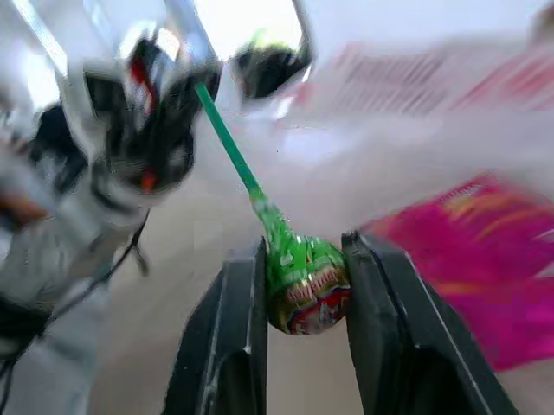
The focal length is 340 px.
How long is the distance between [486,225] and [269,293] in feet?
0.666

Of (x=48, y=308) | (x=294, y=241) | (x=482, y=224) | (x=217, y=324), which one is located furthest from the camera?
(x=48, y=308)

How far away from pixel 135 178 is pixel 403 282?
0.223 m

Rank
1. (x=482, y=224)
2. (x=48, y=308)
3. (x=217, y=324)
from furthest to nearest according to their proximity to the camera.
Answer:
(x=48, y=308), (x=482, y=224), (x=217, y=324)

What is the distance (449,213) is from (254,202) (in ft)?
0.619

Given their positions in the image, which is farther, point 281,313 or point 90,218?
point 90,218

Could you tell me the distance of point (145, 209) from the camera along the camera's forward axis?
28.0 cm

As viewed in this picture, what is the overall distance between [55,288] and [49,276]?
1.6 cm

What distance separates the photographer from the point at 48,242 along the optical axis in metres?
0.286

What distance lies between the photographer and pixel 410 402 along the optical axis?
0.205 ft

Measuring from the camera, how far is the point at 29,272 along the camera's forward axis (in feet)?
0.956

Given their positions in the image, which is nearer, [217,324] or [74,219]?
[217,324]

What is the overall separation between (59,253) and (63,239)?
14mm

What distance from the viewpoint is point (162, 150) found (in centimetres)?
23.7

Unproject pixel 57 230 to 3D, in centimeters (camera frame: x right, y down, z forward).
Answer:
(-18.0, 1.9, 28.4)

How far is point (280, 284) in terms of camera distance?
0.082 metres

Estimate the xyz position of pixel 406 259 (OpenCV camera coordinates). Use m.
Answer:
(0.029, 0.011, 0.074)

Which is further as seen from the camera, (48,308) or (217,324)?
(48,308)

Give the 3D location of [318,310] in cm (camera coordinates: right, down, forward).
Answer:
(1.1, 2.4, 7.8)

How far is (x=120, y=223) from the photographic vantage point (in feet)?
0.915

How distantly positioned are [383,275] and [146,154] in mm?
204

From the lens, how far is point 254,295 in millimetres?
69

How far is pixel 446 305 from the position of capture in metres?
0.064
